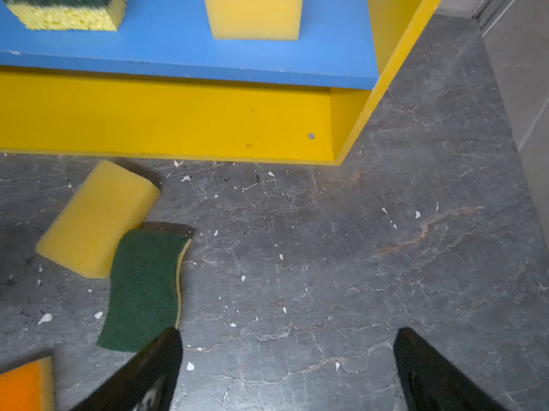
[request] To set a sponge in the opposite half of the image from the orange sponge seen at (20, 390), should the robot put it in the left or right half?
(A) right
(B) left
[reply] A
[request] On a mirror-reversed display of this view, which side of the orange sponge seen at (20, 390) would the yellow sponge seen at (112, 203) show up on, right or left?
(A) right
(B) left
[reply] B
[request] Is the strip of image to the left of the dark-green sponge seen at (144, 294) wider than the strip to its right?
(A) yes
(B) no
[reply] B
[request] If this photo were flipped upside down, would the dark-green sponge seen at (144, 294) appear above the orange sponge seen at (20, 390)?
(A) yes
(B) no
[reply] B
